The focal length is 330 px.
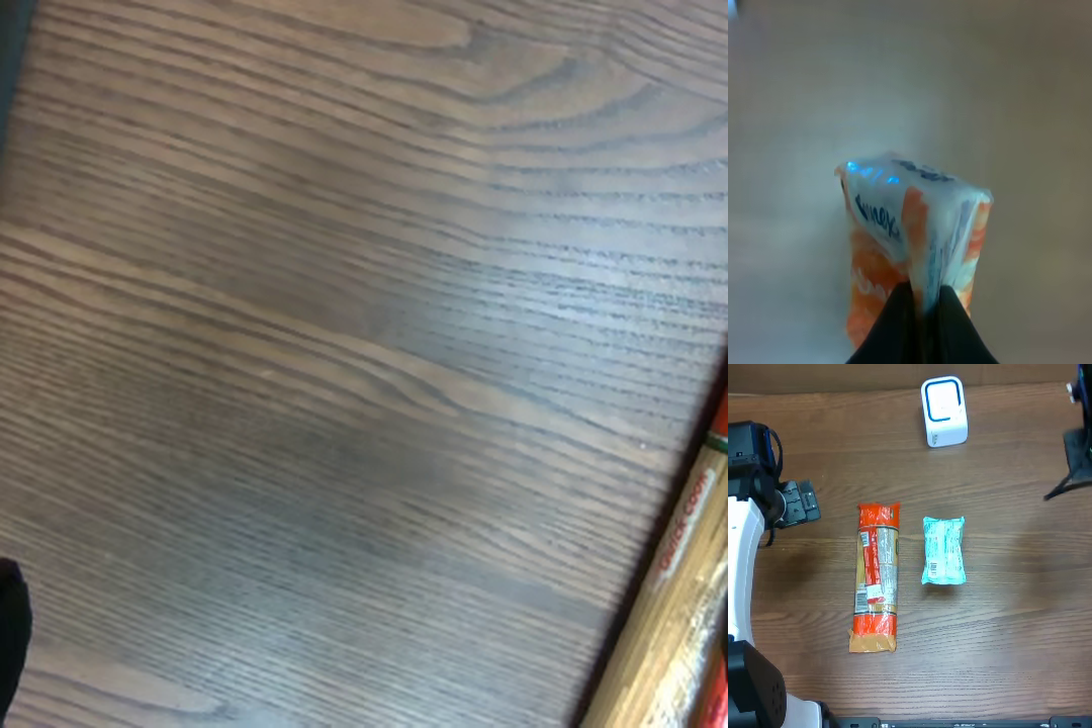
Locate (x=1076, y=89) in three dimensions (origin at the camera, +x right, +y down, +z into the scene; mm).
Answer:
(212, -118, 405)

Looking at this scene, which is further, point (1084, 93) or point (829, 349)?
point (1084, 93)

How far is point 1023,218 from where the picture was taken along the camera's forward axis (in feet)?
1.29

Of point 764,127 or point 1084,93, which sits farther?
point 1084,93

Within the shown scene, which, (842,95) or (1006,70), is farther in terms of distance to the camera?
(1006,70)

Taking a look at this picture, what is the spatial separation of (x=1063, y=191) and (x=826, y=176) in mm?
286

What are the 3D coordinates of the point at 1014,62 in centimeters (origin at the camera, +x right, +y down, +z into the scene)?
(12.8, -14.7, 39.3)

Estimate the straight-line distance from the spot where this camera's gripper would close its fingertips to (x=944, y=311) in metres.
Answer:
0.02

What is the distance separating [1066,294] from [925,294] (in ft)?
1.28

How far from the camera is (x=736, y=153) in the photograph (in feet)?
1.15

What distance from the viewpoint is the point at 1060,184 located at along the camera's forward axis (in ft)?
1.31

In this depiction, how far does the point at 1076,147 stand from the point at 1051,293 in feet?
0.61

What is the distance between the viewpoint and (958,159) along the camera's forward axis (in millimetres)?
382

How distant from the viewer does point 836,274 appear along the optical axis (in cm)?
36.3

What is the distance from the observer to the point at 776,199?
0.35 m

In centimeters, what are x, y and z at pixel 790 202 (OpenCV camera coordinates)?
(-12.7, 2.2, 35.7)

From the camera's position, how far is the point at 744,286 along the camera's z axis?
0.35m

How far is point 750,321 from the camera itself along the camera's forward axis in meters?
0.35

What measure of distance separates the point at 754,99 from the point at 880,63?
13.9cm

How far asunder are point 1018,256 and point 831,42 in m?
0.33

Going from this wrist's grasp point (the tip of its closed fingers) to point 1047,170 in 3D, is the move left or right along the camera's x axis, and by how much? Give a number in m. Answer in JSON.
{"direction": "right", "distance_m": 0.165}

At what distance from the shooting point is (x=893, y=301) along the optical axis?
0.08 meters

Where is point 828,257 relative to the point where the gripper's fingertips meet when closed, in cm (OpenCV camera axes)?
(-9.3, 4.7, 26.7)

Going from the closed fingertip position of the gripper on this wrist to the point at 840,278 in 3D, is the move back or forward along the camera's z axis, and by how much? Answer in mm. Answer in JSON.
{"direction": "forward", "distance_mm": 269}

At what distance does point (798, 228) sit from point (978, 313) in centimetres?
22.8
